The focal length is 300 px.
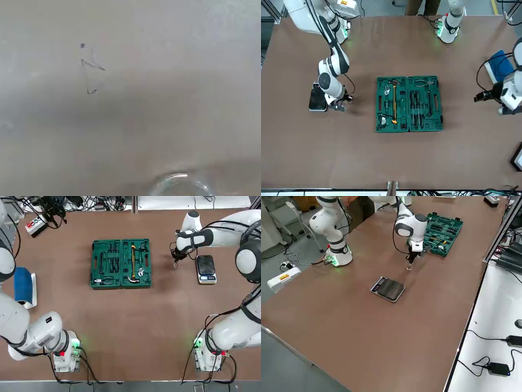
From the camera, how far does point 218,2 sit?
0.17m

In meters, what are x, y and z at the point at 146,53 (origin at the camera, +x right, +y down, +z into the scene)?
(0.010, -0.027, 0.183)

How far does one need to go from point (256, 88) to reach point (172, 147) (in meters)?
0.07

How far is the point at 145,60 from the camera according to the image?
0.604ft

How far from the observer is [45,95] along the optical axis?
0.20m

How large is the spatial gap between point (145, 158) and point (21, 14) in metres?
0.12

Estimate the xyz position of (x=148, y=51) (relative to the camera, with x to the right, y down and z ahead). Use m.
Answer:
(0.011, -0.028, 0.183)

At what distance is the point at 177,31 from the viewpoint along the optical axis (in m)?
0.18

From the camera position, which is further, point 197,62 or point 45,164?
point 45,164

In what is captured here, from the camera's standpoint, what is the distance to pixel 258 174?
7.21 inches

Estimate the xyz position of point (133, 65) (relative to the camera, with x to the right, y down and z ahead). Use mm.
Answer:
(2, -20, 186)

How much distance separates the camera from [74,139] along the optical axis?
0.651 ft

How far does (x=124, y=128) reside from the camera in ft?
0.63

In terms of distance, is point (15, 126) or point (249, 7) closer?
point (249, 7)

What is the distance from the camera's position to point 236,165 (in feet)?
0.60

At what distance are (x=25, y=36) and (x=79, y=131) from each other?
0.07 metres

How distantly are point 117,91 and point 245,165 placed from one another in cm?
9.6

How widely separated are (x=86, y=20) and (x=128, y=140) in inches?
3.05

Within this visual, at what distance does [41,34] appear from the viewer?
7.54 inches

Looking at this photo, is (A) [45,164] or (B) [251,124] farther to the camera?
(A) [45,164]

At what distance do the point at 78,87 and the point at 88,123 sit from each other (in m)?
0.02
